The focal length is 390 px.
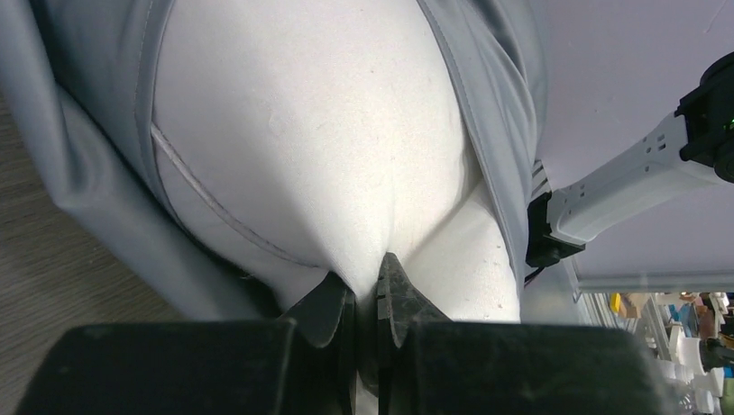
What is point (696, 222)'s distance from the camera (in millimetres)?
686

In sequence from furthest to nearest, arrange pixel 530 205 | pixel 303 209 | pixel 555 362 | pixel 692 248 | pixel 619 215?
pixel 692 248 → pixel 530 205 → pixel 619 215 → pixel 303 209 → pixel 555 362

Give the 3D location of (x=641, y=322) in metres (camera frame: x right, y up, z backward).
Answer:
(0.798, -0.336, -1.106)

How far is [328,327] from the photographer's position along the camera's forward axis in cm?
7.5

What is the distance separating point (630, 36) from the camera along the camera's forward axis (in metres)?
0.65

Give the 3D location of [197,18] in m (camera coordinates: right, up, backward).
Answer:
(-0.048, 0.053, -0.109)

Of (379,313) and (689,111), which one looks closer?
(379,313)

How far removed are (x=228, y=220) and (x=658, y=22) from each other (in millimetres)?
778

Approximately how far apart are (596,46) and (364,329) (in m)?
0.78

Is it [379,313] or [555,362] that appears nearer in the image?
[555,362]

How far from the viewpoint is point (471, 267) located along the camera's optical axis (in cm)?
16.0

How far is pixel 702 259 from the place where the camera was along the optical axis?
70.8cm

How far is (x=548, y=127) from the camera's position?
31.11 inches

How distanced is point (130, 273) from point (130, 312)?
0.095ft

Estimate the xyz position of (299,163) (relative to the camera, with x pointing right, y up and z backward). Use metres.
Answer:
(-0.019, 0.012, -0.108)

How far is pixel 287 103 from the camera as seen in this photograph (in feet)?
0.36

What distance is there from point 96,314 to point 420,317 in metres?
0.28

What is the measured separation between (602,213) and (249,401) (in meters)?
0.48

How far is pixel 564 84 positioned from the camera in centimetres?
73.9

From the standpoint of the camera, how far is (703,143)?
0.31 m

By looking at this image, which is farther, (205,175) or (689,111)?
(689,111)

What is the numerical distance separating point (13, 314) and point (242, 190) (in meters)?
0.24

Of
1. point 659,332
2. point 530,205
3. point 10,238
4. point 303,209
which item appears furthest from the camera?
point 659,332
